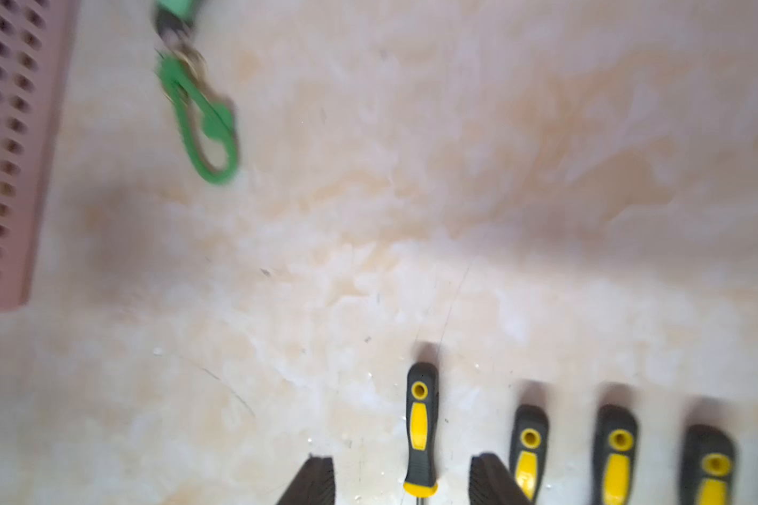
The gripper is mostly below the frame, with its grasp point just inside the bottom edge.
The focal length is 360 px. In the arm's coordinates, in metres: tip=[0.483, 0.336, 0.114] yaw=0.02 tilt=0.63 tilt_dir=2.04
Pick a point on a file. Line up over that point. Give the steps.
File: pixel (421, 437)
Spot straight below the gripper: (453, 403)
Offset right in the picture ~ -0.014 m
Offset up in the picture ~ -0.014 m
Picture right, in the arm's axes = (cos(yaw), sin(yaw)) = (cos(0.02), sin(0.02)) = (1.000, 0.020)
Picture up, in the arm's axes = (-sin(yaw), cos(yaw)) = (-0.020, 1.000)
Move = offset right * picture right + offset up * picture up = -0.014 * (1.000, 0.020) + (-0.014) * (-0.020, 1.000) = (-0.014, -0.014) m
Target = tip + move = (0.483, 0.336) + (-0.014, -0.014) = (0.469, 0.322) m
Length of the move = sqrt((-0.014)**2 + (-0.014)**2) = 0.01980 m
Lined up already (within 0.02 m)? 0.01980 < 0.02, so yes
